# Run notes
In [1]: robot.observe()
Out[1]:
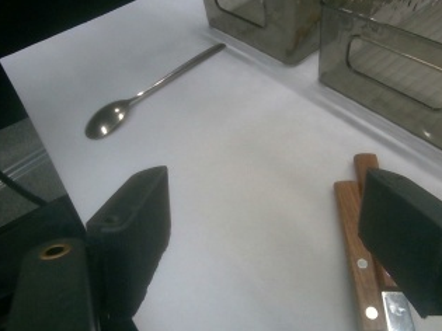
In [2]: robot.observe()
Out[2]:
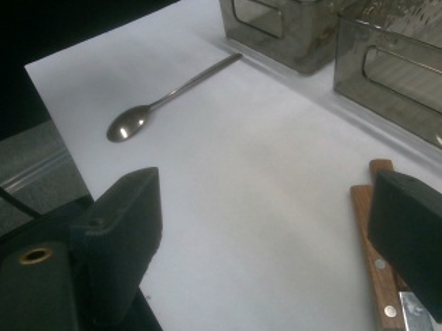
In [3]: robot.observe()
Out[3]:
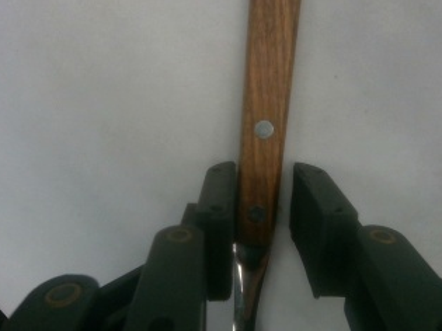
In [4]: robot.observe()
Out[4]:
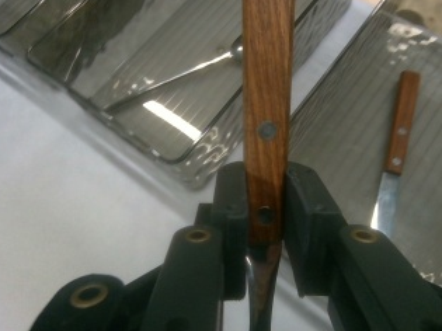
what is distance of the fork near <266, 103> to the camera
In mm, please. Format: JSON {"answer_mm": 75}
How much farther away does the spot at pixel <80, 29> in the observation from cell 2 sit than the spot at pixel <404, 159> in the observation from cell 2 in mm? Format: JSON {"answer_mm": 925}
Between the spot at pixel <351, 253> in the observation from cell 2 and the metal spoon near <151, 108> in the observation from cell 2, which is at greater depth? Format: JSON {"answer": "metal spoon near <151, 108> in the observation from cell 2"}
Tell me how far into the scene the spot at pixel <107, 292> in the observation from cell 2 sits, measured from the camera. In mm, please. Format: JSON {"answer_mm": 66}
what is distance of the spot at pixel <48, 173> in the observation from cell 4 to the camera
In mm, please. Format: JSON {"answer_mm": 283}
